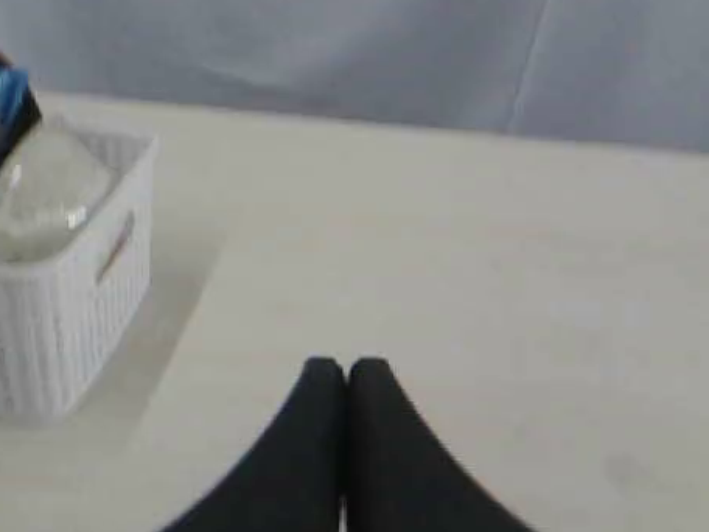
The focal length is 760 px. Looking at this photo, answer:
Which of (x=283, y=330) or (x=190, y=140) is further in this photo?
(x=190, y=140)

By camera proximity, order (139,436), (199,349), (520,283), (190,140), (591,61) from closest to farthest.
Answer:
(139,436) → (199,349) → (520,283) → (190,140) → (591,61)

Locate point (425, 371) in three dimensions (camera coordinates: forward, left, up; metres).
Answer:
(0.417, -0.038, -0.056)

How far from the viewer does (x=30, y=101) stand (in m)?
0.412

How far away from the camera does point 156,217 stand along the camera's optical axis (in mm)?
527

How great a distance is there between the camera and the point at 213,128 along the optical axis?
0.653m

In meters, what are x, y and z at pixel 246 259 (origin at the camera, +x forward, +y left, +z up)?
(0.493, 0.070, 0.005)

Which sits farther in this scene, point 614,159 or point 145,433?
point 614,159

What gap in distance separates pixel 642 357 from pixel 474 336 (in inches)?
3.64

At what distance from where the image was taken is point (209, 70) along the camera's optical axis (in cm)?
103.7

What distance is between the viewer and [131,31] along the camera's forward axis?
100.3 cm

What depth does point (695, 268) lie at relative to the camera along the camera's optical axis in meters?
0.519

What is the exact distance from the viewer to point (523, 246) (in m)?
0.527

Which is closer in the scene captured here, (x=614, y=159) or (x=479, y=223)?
(x=479, y=223)

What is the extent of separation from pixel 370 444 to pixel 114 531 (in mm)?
271

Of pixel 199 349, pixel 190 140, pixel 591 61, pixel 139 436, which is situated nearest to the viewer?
pixel 139 436

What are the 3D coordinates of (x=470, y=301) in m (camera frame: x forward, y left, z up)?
(0.472, -0.070, -0.021)

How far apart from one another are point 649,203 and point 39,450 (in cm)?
45.4

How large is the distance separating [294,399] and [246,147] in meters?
0.543

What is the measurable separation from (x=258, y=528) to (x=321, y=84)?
1008mm

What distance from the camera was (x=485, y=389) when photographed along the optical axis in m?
0.410

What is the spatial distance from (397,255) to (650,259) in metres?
0.171

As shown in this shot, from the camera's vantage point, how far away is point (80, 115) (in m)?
0.657
